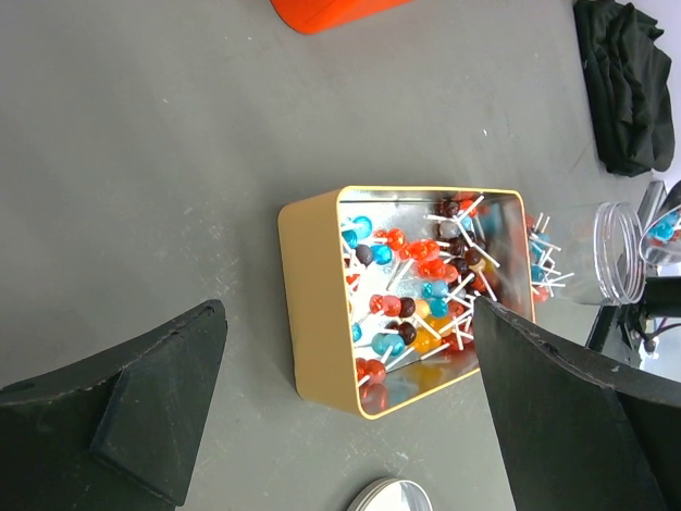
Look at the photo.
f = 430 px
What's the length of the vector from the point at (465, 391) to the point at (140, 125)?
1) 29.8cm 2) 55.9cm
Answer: 1
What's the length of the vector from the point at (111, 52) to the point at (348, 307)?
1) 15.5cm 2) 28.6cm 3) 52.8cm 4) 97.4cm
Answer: 1
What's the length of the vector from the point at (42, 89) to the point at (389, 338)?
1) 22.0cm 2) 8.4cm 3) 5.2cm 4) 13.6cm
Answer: 1
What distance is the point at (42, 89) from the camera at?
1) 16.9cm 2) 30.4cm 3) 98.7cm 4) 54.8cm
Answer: 1
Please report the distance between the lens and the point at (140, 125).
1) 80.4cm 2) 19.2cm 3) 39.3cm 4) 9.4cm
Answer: 2
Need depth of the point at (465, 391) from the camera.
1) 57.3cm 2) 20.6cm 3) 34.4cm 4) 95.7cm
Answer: 3
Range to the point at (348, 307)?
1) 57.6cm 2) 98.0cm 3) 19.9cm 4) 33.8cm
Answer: 3
